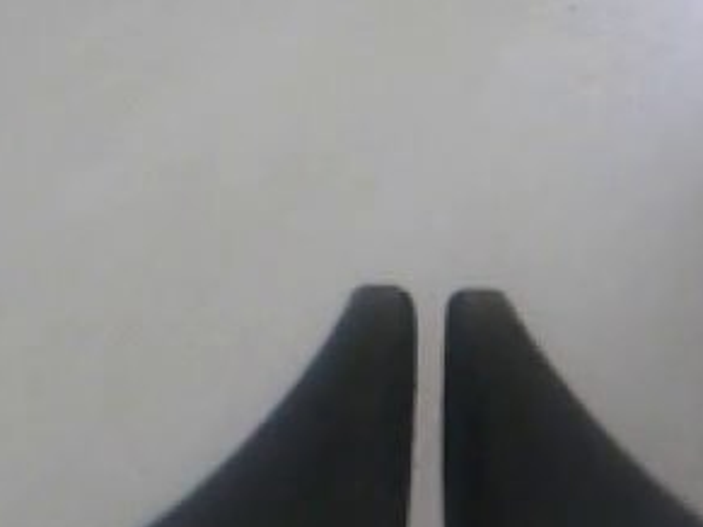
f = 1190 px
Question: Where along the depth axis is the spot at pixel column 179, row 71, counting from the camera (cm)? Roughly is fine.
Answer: 37cm.

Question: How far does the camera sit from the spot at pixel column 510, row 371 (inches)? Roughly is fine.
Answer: 4in.

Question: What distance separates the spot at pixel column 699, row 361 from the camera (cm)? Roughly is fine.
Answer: 31cm.

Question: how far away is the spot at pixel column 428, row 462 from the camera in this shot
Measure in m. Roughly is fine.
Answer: 0.12m.

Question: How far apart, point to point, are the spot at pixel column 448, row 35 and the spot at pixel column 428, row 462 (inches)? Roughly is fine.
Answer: 12in.

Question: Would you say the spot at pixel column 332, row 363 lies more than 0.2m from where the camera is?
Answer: No.

